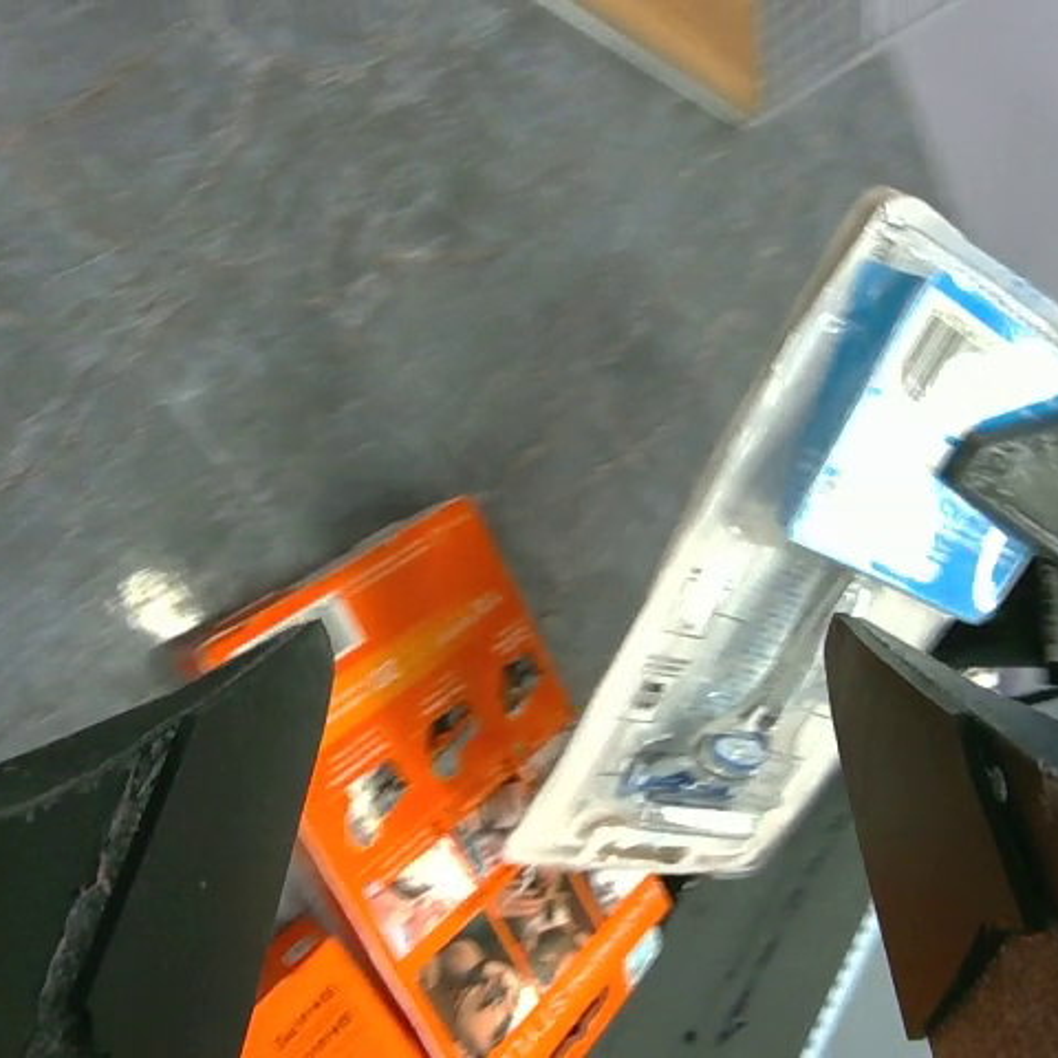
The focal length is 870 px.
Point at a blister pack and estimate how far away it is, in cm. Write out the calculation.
Pixel: (702, 748)
Opposite edges: (665, 871), (1003, 270)
Size in pixels = √((1003 − 665)² + (871 − 270)²) = 690 px
Actual size ≈ 18.6 cm
Depth = focal length × actual size ÷ size in pixels = 870 × 18.6 ÷ 690 = 23.5 cm
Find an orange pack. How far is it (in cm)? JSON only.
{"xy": [512, 959], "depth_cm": 27.6}
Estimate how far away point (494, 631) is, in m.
0.287
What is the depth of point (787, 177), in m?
0.487
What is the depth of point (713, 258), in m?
0.432
